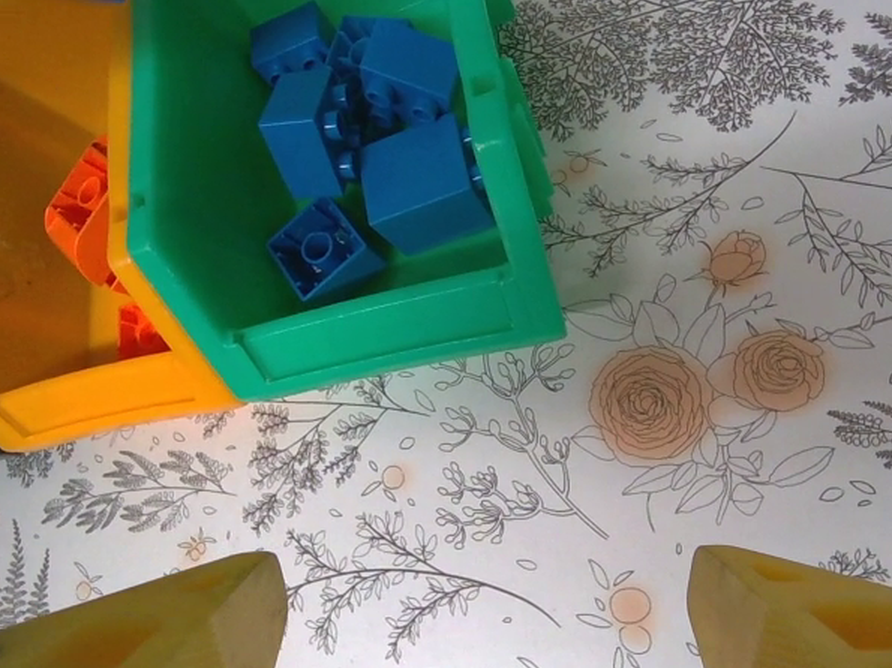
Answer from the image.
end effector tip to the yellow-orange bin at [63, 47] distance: 294 millimetres
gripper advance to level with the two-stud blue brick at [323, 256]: 153 millimetres
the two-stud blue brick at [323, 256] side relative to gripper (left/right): left
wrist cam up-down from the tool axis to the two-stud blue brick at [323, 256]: up: 9 millimetres
